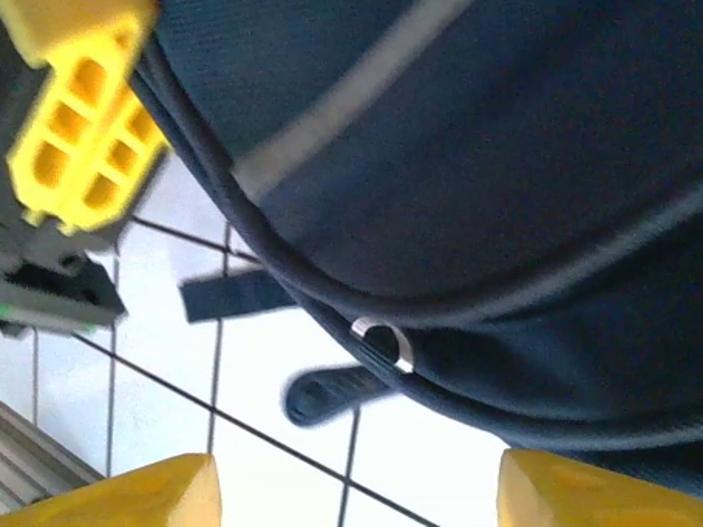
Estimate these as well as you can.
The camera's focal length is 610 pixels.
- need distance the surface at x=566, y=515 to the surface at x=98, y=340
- I'd say 415 mm.
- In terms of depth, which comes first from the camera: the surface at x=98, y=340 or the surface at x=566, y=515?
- Going with the surface at x=566, y=515.
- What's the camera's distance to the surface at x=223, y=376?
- Approximately 361 mm.
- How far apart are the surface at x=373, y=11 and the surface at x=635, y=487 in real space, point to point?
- roughly 111 mm
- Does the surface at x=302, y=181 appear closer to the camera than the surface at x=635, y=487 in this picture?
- No
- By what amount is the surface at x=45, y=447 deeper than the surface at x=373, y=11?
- That's about 356 mm.
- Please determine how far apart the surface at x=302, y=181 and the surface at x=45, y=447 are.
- roughly 452 mm
